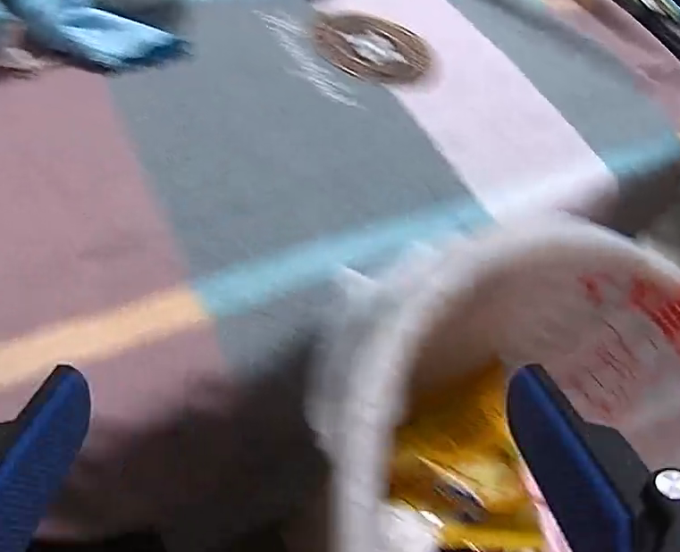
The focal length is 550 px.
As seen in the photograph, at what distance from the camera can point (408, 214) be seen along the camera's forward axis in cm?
26.1

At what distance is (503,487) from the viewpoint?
0.298 meters

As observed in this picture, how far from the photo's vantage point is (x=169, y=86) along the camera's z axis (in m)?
0.259

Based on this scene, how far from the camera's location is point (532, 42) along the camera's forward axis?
0.407 metres

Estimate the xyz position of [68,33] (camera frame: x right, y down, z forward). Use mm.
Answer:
(-140, -124, 238)

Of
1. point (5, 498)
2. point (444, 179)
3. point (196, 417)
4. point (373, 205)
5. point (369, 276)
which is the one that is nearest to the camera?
point (5, 498)

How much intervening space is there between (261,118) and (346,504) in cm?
18.7

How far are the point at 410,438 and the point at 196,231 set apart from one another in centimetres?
18.7

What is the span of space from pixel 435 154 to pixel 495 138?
52mm

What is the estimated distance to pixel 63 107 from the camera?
231mm

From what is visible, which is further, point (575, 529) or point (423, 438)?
point (423, 438)

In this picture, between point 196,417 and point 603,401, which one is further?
point 603,401

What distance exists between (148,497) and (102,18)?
24.0 centimetres

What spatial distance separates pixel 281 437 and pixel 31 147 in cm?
17.0

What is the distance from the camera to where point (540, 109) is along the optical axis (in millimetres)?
353

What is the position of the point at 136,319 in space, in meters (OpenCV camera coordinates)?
(-0.074, 0.017, 0.192)

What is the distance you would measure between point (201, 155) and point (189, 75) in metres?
0.059

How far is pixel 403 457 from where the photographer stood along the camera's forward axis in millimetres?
311

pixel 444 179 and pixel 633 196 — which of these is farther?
pixel 633 196

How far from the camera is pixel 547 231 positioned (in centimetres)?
26.6

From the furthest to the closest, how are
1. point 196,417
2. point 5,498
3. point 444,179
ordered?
point 444,179, point 196,417, point 5,498

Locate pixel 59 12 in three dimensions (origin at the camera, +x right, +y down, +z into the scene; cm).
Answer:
(-14.6, -13.6, 23.6)

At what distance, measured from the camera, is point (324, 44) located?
0.318 meters
